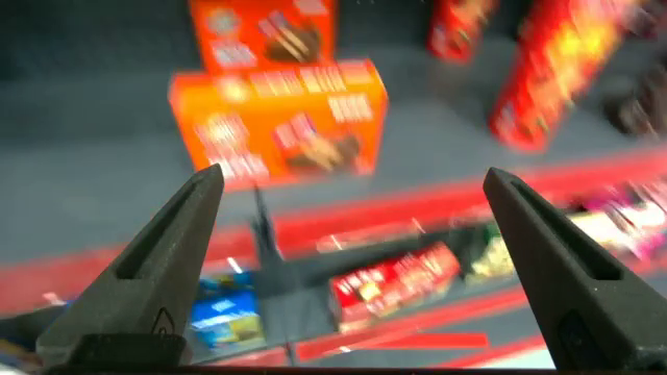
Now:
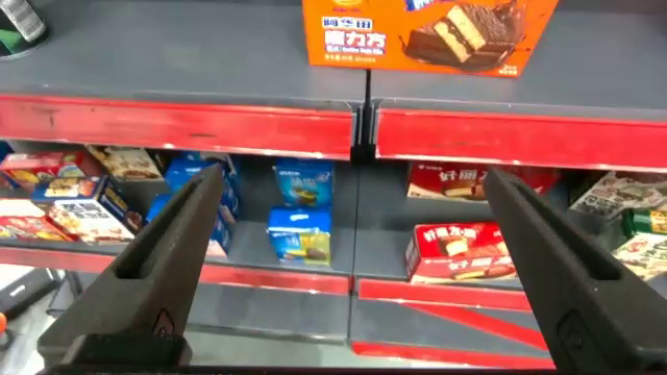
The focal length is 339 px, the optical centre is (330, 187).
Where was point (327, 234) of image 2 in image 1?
[254, 315]
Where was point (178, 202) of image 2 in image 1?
on the gripper
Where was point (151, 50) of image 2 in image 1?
[45, 209]
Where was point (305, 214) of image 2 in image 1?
[229, 300]
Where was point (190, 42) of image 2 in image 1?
[85, 192]
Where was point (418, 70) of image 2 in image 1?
[296, 181]
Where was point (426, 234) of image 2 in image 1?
[341, 286]
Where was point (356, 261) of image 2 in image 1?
[288, 329]
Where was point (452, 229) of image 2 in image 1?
[361, 275]
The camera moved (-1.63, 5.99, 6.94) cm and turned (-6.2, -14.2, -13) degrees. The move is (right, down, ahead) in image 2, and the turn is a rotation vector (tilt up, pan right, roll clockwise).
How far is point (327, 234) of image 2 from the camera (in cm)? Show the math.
In image 1: (254, 315)
Lens distortion: small
With the camera's turn undone = (254, 315) rotated by (6.2, 14.2, 13) degrees = (319, 262)
Parallax in y = 262 - 234 = 28 px
Pixels from centre = 262 - 187 = 75 px
Depth = (focal length * move down - pixels from centre * move ahead) / parallax = (339 * 5.99 - 75 * 6.94) / 28 = (2030.61 - 520.5) / 28 = 1510.11 / 28 = 53.9 cm
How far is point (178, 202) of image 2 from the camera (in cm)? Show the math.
In image 1: it moves with the camera, so can't triangulate
Depth by eye: about 9.9 cm
